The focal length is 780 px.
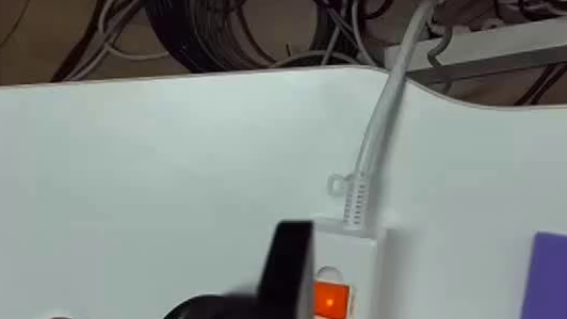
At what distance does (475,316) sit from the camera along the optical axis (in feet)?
1.463

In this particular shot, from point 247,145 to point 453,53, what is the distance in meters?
0.702

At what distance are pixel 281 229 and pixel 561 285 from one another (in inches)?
12.78

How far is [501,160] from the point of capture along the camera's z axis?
433 mm

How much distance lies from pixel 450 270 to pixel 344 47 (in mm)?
836

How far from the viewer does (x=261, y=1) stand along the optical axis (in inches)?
50.80

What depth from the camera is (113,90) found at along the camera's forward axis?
494 millimetres

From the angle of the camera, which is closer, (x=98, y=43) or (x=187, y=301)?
(x=187, y=301)

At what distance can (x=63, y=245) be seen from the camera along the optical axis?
514 mm

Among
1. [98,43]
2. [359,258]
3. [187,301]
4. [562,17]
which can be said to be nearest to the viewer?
[359,258]

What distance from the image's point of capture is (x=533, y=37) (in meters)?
1.077

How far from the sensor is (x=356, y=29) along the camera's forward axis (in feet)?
3.973

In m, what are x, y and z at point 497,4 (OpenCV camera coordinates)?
(0.325, -0.236, 1.162)

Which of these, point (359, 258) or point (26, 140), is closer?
point (359, 258)

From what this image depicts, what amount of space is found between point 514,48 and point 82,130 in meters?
0.748

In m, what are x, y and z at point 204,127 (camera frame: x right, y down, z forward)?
(-0.046, -0.019, 0.479)

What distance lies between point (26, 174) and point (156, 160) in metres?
0.088

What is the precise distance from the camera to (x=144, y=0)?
1.345 meters

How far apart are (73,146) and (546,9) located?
33.40 inches

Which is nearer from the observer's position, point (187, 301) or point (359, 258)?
point (359, 258)

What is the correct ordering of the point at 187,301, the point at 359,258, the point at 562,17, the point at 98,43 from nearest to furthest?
the point at 359,258
the point at 187,301
the point at 562,17
the point at 98,43

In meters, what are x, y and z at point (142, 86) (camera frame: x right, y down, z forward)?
(-0.084, -0.044, 0.489)

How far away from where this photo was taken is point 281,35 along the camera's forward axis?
128.7 centimetres
